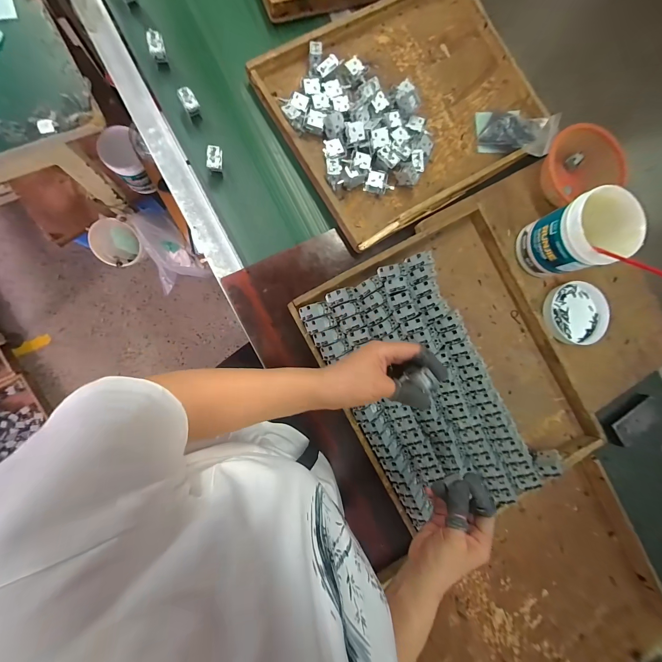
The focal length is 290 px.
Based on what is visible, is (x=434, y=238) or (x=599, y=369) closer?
(x=434, y=238)

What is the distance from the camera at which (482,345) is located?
0.556 m

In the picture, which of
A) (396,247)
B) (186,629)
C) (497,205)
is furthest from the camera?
(497,205)

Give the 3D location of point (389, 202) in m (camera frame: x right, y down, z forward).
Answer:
(0.114, -0.253, 0.575)

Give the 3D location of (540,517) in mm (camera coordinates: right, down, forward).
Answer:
(408, 363, 570)

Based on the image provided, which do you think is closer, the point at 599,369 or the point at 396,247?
the point at 396,247

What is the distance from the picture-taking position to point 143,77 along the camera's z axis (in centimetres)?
52.9

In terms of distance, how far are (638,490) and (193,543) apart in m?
0.984

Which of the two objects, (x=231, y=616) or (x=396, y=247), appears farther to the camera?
(x=396, y=247)

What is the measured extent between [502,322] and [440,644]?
0.592 meters

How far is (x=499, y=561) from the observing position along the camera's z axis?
547 mm

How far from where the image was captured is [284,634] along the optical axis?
16.6cm

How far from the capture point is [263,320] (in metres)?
0.545

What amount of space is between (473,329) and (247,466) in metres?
0.473

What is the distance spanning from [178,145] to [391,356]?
54.4 centimetres

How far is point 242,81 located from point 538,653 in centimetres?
119.9

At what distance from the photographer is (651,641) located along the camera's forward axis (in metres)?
0.561

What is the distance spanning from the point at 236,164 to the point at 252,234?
13.7 centimetres

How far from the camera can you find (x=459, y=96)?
0.606 m

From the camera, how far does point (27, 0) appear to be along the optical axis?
0.484m

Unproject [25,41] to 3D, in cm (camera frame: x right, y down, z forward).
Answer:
(-50.2, -47.6, 48.1)

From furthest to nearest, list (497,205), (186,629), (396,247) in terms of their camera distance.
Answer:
(497,205) → (396,247) → (186,629)

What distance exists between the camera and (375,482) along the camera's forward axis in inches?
22.23
